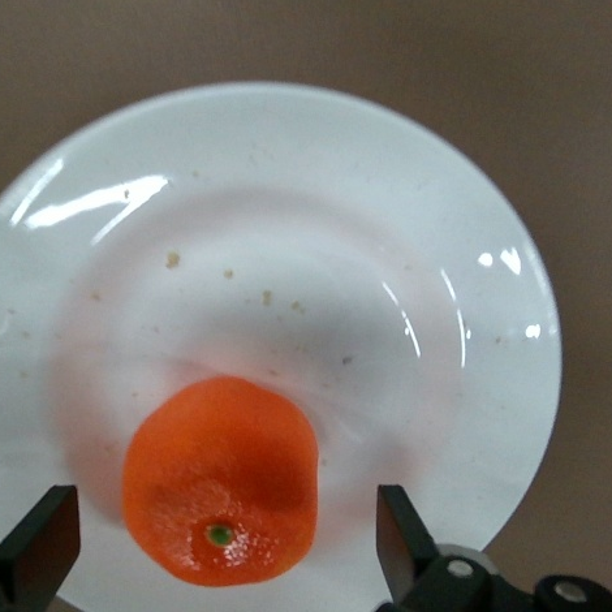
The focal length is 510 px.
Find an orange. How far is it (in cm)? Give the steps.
Position in the image: (220, 479)
Edges: (220, 376), (220, 586)
Span in the image = 586 − 376 = 210 px
Real span ≈ 6.9 cm
Distance from the camera = focal length × real span / span in the image = 510 × 6.9 / 210 = 16.8 cm
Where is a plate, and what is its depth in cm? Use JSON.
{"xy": [257, 222], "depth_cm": 17.6}
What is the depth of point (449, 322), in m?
0.181
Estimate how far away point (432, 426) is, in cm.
19.3
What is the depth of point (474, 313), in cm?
17.6
